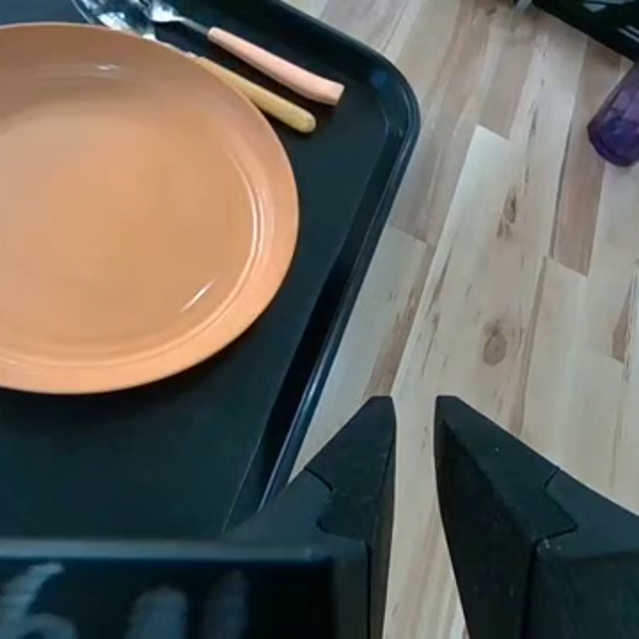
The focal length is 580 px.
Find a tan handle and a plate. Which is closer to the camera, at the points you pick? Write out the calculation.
Tan handle: pixel (302, 80), depth ~ 44.5 cm
Plate: pixel (57, 187), depth ~ 35.8 cm
Compare the depths: 35.8 < 44.5
Answer: plate
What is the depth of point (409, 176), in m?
0.463
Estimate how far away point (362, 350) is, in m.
0.391
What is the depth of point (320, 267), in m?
0.402
